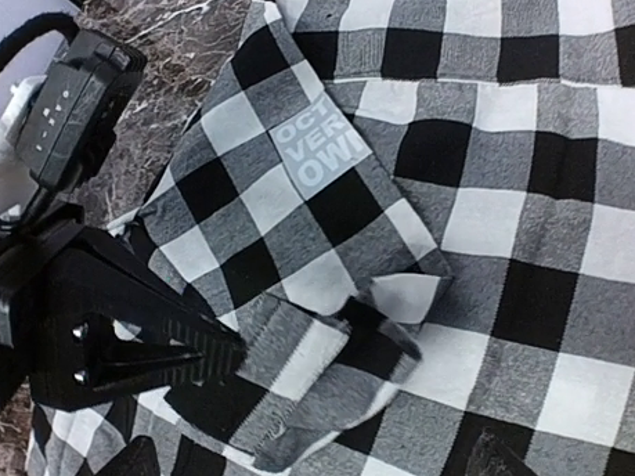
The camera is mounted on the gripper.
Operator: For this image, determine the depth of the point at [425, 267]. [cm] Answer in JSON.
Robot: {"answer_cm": 25.1}
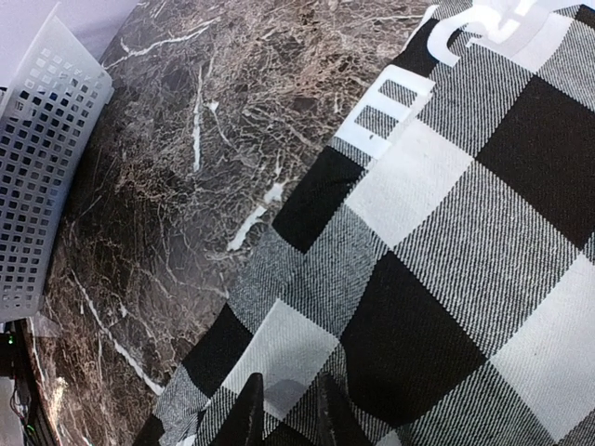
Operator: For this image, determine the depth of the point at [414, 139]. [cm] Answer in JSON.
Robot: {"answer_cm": 9.2}
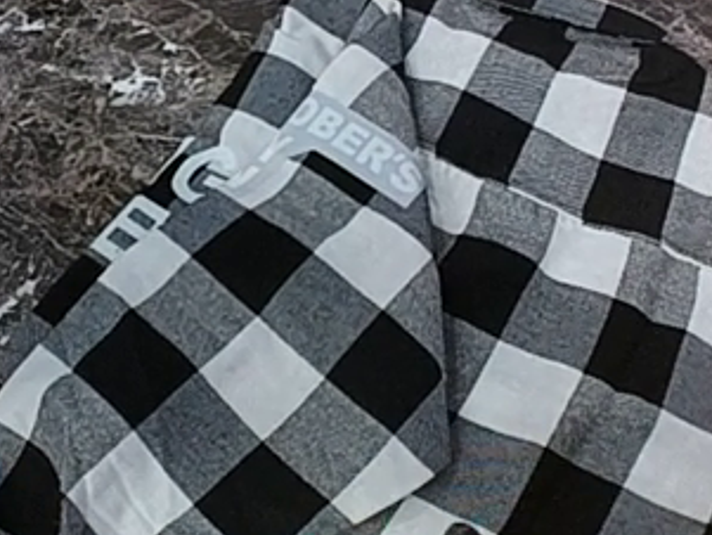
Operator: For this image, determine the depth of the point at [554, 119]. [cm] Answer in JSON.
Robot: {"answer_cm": 39.8}
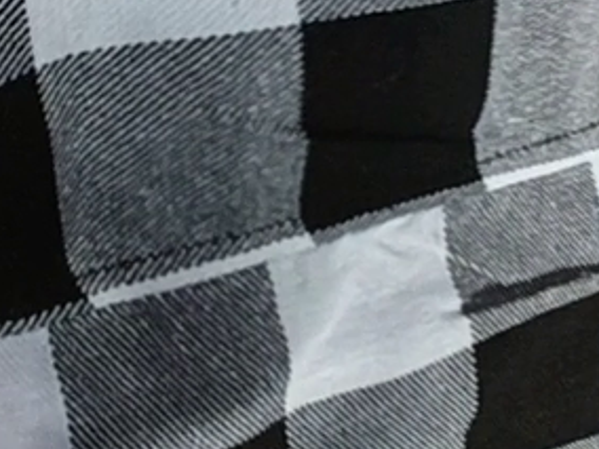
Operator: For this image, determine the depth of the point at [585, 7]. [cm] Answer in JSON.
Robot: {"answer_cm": 13.1}
